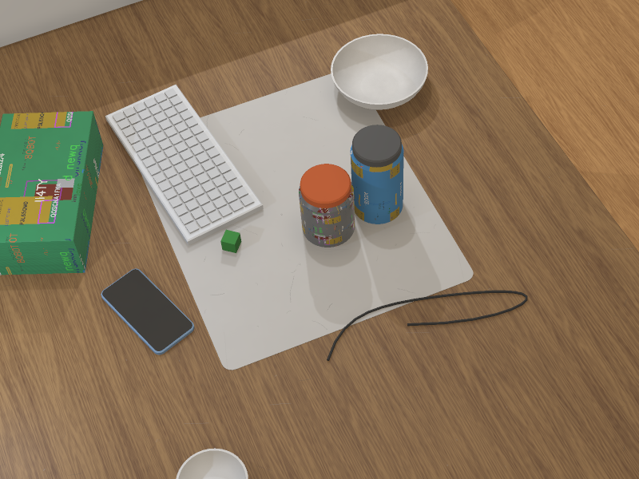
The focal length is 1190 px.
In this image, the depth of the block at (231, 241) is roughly 1.78 metres.
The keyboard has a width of 0.13 metres.
